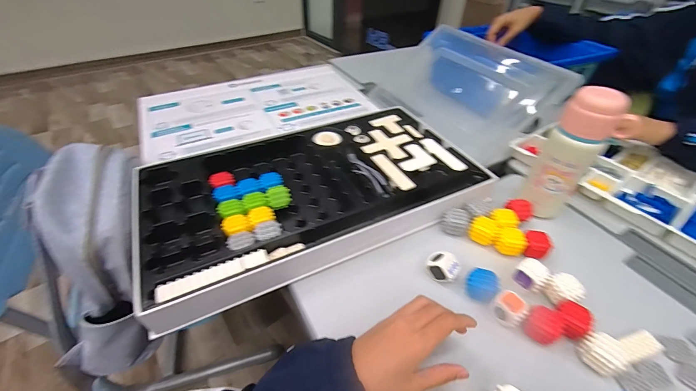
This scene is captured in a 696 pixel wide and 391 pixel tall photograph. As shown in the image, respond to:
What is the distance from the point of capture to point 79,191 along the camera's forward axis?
18.39 inches

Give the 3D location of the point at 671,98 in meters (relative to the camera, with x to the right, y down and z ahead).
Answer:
(0.866, -0.259, 0.824)

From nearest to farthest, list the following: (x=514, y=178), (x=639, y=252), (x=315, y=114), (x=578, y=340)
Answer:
1. (x=578, y=340)
2. (x=639, y=252)
3. (x=514, y=178)
4. (x=315, y=114)

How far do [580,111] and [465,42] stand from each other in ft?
1.403

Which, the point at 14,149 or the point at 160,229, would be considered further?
the point at 14,149

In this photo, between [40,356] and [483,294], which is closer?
[483,294]

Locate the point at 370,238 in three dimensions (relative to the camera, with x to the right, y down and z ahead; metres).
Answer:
(0.035, 0.068, 0.479)

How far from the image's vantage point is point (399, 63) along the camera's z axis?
34.35 inches

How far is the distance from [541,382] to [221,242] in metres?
0.426

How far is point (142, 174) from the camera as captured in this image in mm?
508

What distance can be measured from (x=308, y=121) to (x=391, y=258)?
41.2 centimetres

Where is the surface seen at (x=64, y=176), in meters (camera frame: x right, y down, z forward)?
(-0.427, -0.029, 0.464)

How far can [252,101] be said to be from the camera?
814 millimetres

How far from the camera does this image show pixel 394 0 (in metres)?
2.052

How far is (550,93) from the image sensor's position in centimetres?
59.0

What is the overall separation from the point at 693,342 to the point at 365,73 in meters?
0.871

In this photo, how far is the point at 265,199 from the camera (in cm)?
49.5

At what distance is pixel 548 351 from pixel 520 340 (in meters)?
0.033

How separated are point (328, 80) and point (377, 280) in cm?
66.2

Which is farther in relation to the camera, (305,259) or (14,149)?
(14,149)

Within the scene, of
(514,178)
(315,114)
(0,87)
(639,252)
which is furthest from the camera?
(0,87)

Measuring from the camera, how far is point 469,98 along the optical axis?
0.727m

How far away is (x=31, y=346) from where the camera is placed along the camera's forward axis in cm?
88.2
